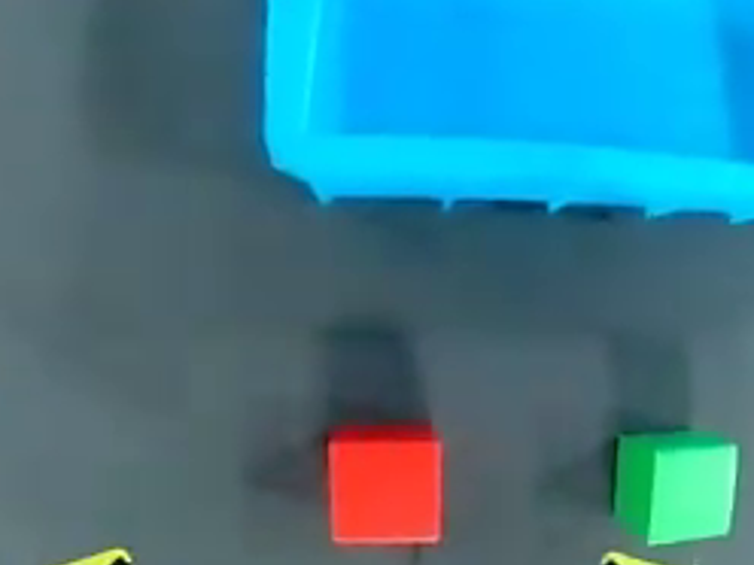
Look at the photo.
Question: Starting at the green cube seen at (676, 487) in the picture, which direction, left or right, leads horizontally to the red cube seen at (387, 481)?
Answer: left

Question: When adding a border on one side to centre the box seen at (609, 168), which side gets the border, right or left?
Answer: right

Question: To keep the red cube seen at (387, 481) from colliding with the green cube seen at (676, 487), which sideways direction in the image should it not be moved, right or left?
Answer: right

